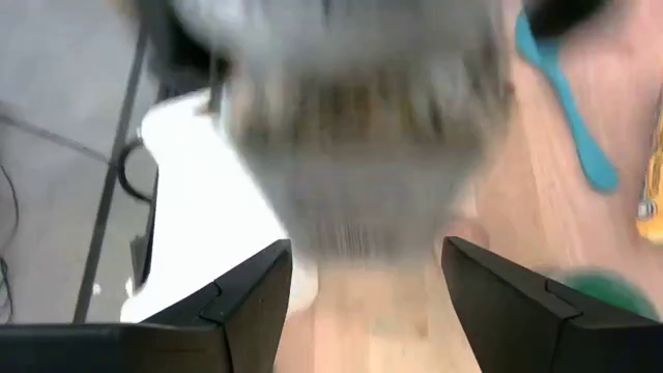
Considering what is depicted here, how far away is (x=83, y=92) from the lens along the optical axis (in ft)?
6.175

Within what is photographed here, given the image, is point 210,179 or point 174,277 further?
point 210,179

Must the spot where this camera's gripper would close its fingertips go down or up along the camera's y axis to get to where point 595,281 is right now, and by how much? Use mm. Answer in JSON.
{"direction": "down", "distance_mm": 23}

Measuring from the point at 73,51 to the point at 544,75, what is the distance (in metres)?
2.601

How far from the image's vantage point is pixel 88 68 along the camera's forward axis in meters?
1.937

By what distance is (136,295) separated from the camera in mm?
263

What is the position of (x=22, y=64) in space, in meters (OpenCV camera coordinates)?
(-2.000, -0.803, 2.133)

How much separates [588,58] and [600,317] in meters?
0.324

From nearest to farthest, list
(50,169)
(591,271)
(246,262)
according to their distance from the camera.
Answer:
(246,262), (591,271), (50,169)

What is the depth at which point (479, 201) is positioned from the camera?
281 millimetres

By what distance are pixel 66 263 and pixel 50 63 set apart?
4.412ft

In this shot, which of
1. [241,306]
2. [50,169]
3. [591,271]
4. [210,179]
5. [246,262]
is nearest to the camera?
[241,306]

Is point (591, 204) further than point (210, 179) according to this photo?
No

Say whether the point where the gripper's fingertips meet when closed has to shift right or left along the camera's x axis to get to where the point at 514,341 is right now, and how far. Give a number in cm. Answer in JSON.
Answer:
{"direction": "right", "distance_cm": 2.8}

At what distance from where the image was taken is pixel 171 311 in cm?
6.2

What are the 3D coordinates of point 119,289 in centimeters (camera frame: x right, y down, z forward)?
(-91.4, 42.4, 141.6)

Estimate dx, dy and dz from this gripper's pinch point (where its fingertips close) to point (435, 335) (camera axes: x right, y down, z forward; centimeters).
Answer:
(6.9, 9.4, 15.0)

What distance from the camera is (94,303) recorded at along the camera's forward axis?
1429 millimetres

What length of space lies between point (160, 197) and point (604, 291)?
0.322 meters

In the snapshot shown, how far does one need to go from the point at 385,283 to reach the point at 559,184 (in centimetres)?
16.1

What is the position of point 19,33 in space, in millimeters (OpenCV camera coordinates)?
(-2132, -1059, 2256)

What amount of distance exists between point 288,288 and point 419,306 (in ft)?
0.655

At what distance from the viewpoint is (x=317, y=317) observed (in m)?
0.289

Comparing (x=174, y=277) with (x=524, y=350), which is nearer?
(x=524, y=350)

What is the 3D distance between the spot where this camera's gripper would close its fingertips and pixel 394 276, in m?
0.185

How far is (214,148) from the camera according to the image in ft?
1.188

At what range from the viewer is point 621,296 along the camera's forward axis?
14.9cm
